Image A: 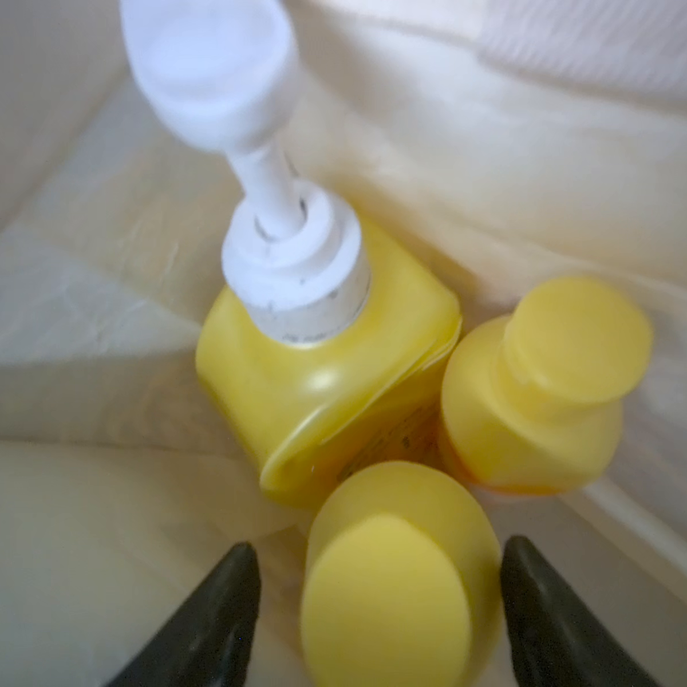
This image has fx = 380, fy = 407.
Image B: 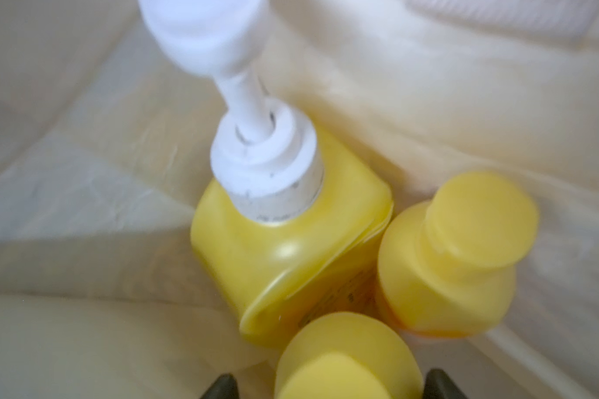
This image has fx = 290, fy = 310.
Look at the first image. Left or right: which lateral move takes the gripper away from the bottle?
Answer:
left
